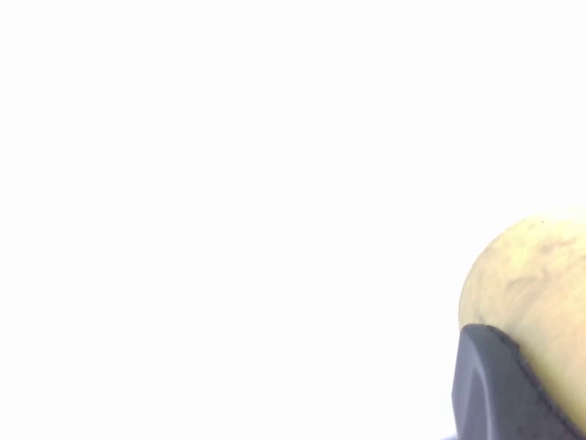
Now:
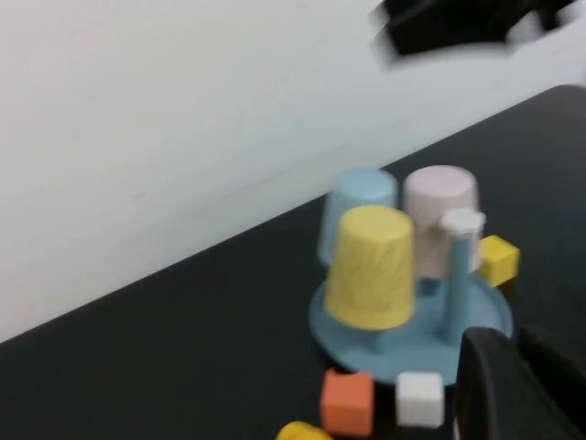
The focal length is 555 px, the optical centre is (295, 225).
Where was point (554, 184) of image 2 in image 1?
out of view
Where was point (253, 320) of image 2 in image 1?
out of view
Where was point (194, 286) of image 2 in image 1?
out of view
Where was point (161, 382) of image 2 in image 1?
out of view
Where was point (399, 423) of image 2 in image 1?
out of view
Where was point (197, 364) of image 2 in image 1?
out of view
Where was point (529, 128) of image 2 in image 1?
out of view
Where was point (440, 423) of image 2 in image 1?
out of view
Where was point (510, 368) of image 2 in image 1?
on the gripper
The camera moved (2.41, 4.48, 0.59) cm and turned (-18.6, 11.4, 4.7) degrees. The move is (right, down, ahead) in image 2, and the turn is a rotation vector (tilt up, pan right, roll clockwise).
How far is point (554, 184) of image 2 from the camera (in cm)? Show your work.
In image 1: out of view, so can't triangulate
Depth: about 84.0 cm
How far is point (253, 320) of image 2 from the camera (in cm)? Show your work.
In image 1: out of view, so can't triangulate
Depth: about 61.9 cm
